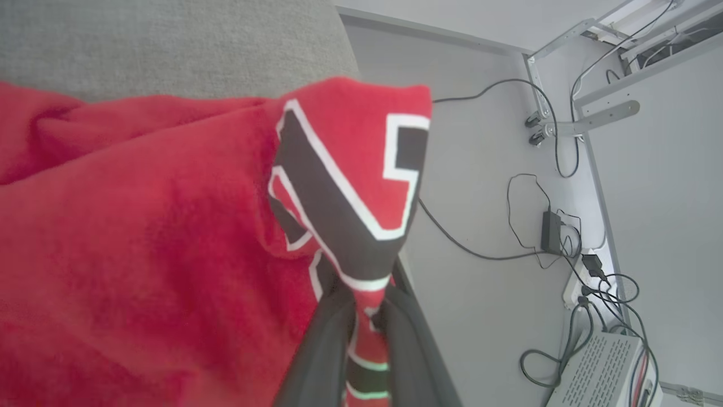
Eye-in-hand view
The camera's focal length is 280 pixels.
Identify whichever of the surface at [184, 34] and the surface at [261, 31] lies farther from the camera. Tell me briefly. The surface at [261, 31], it's more distant.
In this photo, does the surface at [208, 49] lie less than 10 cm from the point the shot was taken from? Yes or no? No
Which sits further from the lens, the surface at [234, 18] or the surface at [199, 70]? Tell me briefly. Probably the surface at [234, 18].
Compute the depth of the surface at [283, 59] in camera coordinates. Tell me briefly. About 22.4 cm from the camera.
